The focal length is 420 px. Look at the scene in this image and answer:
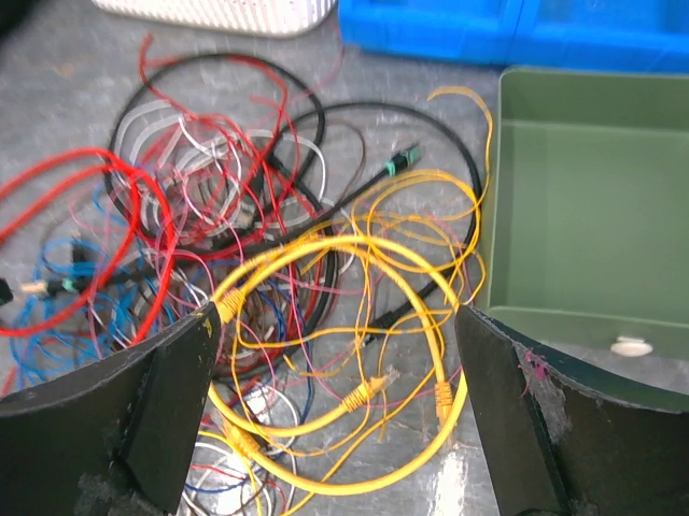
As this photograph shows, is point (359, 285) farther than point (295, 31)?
No

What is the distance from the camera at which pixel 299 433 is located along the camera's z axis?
0.288 m

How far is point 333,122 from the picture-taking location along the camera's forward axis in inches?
15.57

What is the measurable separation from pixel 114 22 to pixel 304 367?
1.527ft

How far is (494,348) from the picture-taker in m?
0.113

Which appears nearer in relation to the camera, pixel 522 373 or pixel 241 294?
pixel 522 373

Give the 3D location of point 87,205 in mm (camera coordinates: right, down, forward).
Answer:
(-239, -50, 391)

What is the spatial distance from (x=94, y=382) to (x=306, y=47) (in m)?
0.431

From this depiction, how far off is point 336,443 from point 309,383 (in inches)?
1.77

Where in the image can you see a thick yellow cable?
(323,244)

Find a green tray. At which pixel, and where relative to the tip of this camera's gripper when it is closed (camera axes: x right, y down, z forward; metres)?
(581, 204), offset (0.194, -0.064, 0.186)

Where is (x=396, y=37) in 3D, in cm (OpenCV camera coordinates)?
(4.9, -20.1, 37.9)

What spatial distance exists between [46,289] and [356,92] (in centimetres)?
32.1

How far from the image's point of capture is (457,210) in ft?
1.140

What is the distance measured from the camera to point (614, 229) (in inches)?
12.77

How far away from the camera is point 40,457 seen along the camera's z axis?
2.40 inches

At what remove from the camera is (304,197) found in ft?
1.176

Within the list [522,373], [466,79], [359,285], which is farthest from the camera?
[466,79]

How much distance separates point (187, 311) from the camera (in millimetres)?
329
